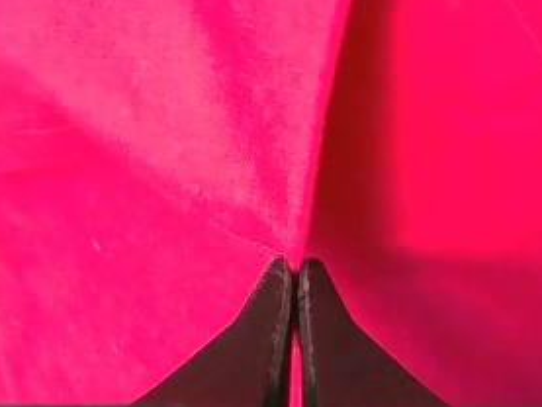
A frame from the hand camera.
- depth to the spot at [343, 200] (inches): 6.5
- which farther the spot at [22, 73] vs the spot at [386, 169]: spot at [22, 73]
- lens-to-spot at [361, 251] distance (inches): 6.5
- depth to the spot at [335, 40] (inches): 6.1
- depth order the spot at [67, 386] vs the spot at [503, 237] - farther: spot at [67, 386]
